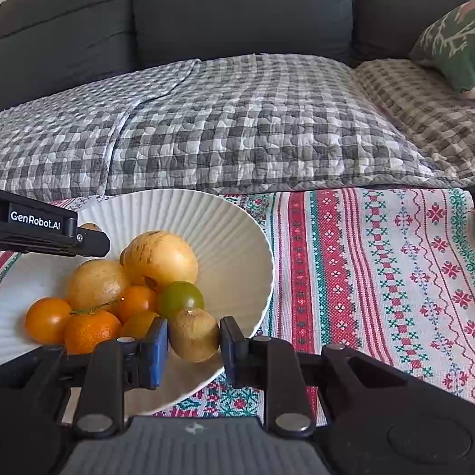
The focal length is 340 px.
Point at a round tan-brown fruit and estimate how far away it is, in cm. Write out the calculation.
Position in the image: (194, 336)
Opposite edges: (194, 308), (194, 362)
Size in the image = 362 − 308 = 54 px
Real size ≈ 2.3 cm
Distance = focal length × real size / size in the image = 340 × 2.3 / 54 = 14.5 cm
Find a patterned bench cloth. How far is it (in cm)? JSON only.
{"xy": [389, 275], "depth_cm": 21.1}
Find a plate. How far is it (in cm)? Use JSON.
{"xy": [229, 244], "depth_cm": 23.7}
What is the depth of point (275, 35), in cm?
62.8
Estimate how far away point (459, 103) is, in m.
0.303
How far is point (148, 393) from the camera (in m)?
0.159
